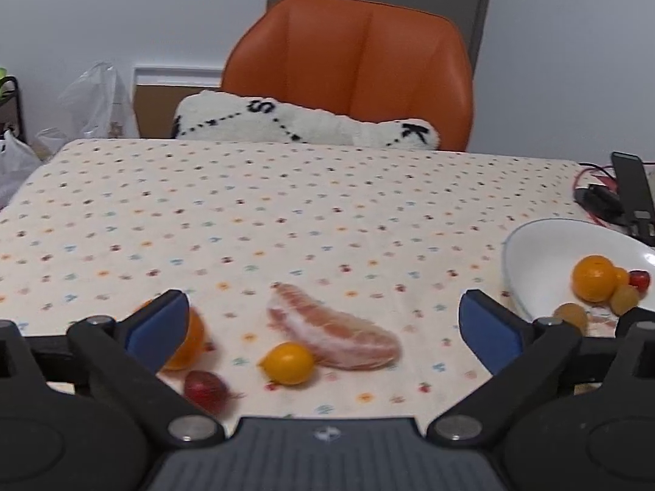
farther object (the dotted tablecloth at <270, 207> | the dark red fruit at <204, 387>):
The dotted tablecloth.
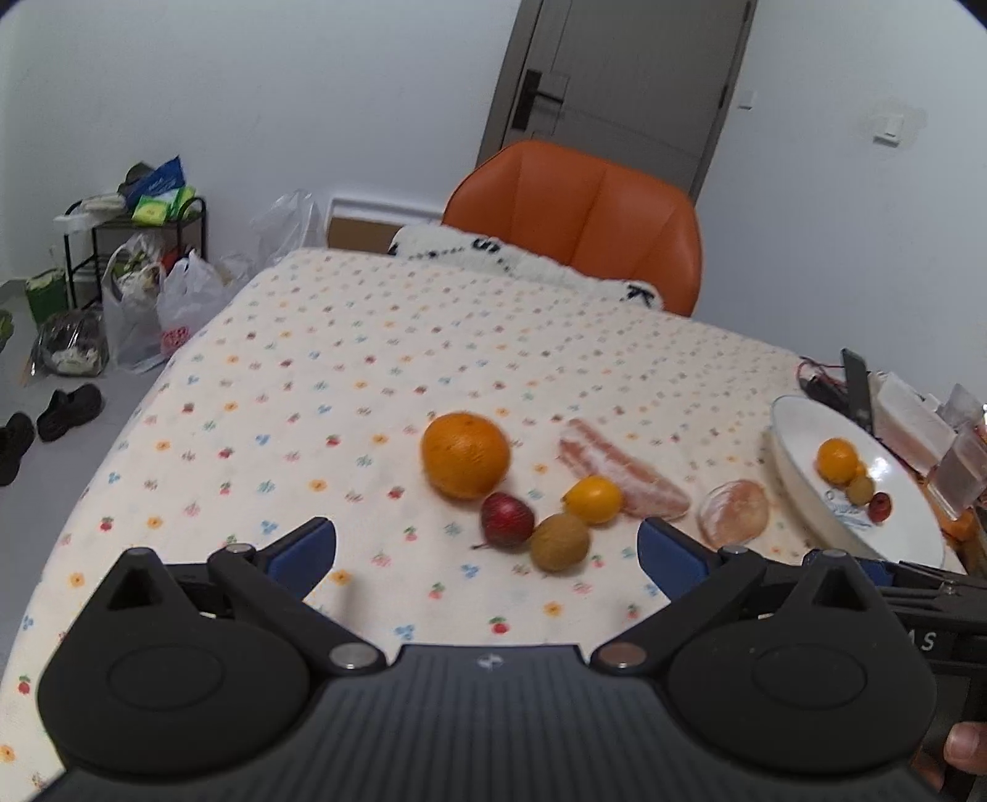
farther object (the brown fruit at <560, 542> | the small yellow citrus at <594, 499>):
The small yellow citrus.
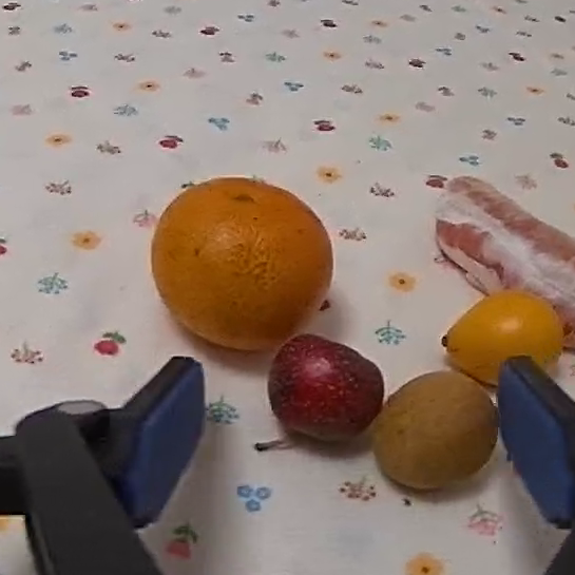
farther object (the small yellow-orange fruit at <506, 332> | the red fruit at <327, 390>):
The small yellow-orange fruit.
